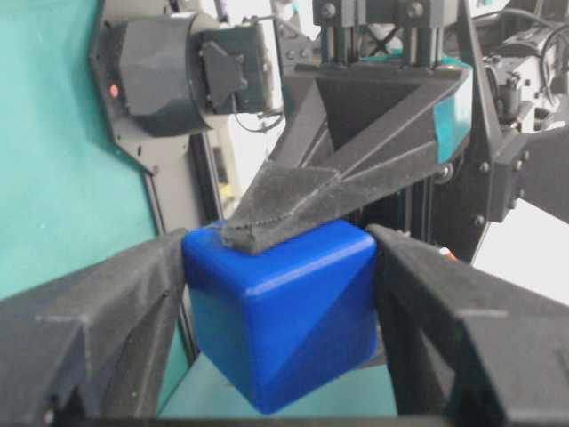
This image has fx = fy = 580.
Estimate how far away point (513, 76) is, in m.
0.267
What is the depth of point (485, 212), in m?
0.228
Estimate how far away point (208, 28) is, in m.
0.567
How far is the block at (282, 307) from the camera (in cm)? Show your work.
Physical span ≈ 4.2 cm
Opposite edges: (279, 245), (287, 405)
Span in the image = √((287 − 279)² + (405 − 245)²) = 160 px
Depth = focal length × physical span / span in the image = 580 × 4.2 / 160 = 15.2 cm
